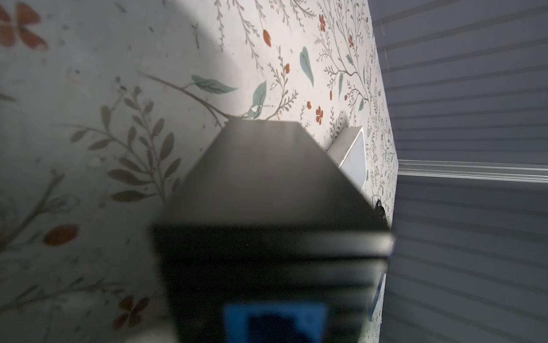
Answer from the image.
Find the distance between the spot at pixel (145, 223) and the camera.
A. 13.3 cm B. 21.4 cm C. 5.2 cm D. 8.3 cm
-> D. 8.3 cm
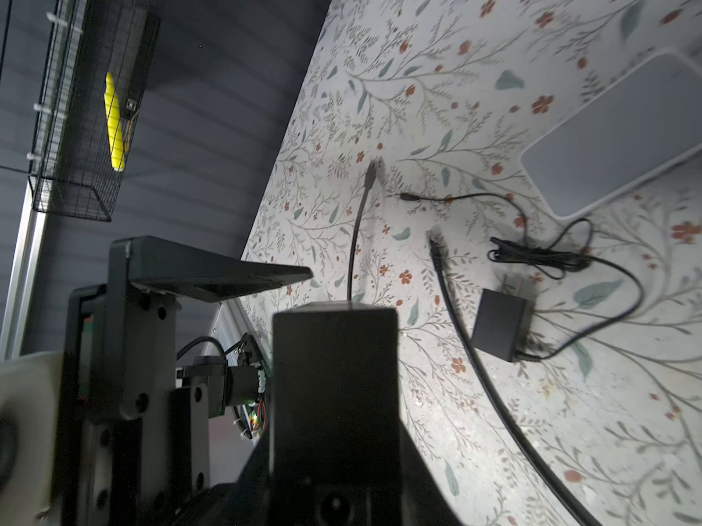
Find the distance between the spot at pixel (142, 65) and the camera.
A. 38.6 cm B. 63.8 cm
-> A. 38.6 cm
